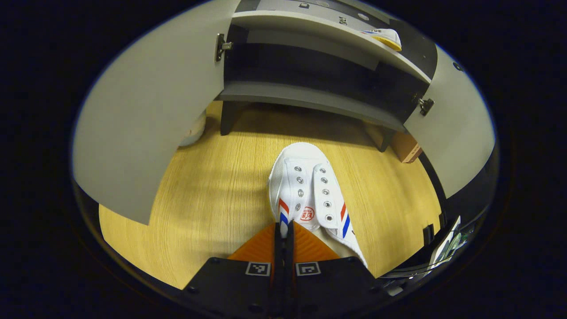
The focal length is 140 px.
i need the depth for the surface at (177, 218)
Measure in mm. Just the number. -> 177
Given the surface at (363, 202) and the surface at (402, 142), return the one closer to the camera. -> surface at (363, 202)
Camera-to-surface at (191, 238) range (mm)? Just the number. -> 162
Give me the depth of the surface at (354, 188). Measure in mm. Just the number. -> 274
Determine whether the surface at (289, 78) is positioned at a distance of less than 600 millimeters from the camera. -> yes
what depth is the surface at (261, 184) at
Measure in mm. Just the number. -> 250
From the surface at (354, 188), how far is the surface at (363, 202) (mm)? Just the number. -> 41
